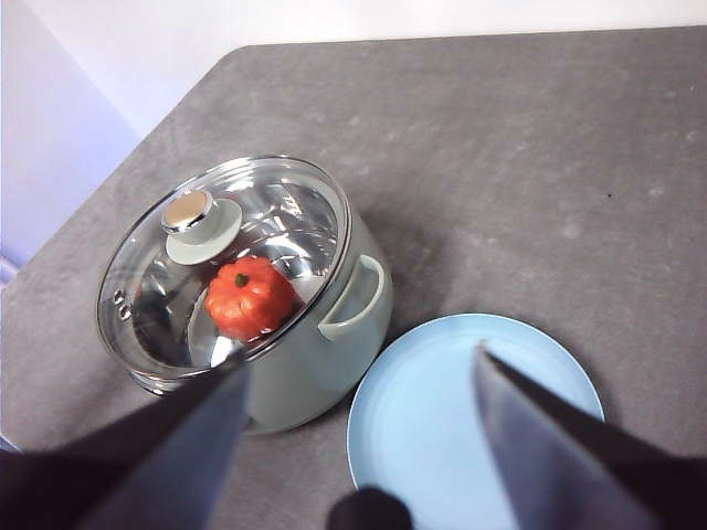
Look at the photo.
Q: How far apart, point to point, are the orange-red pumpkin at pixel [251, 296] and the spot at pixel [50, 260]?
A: 0.522 m
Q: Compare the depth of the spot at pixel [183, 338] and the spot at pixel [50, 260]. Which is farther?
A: the spot at pixel [50, 260]
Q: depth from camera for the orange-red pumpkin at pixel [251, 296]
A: 0.450 m
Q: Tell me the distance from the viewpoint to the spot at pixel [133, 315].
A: 0.451 m
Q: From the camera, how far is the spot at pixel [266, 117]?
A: 0.829 m
